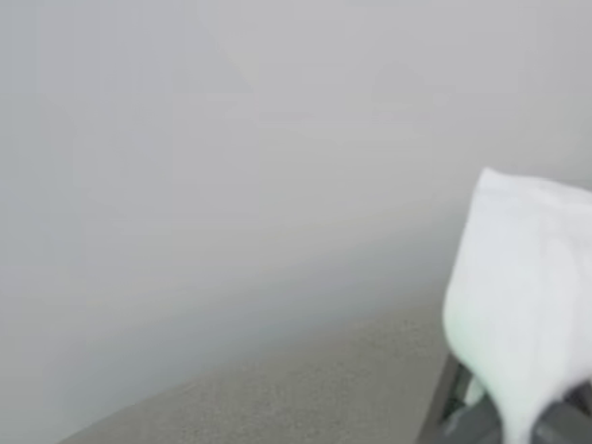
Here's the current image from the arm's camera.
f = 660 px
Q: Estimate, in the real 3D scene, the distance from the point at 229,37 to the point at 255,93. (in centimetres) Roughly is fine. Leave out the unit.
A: 5
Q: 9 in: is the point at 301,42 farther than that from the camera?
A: Yes.
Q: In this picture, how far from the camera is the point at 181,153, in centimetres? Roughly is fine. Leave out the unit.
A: 54
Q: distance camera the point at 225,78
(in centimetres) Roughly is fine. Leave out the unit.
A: 49
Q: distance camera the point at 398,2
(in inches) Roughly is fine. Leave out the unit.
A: 17
